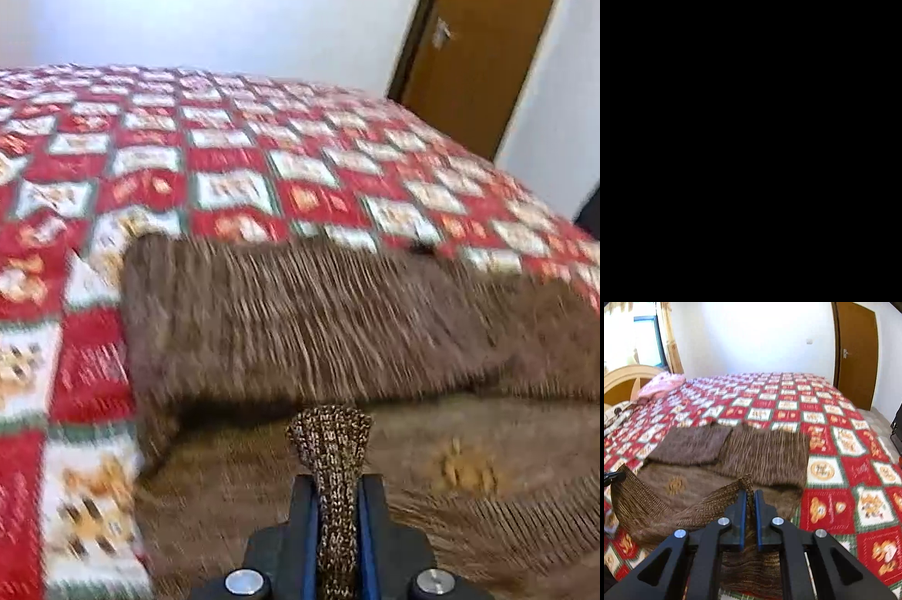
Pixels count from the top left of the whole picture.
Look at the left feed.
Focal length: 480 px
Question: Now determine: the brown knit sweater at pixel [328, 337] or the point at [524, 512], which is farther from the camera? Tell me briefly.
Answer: The brown knit sweater at pixel [328, 337] is further away.

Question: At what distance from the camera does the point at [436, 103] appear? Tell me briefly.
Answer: Close to 2176 mm.

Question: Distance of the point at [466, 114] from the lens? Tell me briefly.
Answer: It's 2197 mm away.

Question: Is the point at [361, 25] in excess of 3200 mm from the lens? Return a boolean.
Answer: False

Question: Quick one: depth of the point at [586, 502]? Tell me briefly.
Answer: About 197 mm from the camera.

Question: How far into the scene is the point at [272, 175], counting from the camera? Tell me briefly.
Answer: Roughly 507 mm.

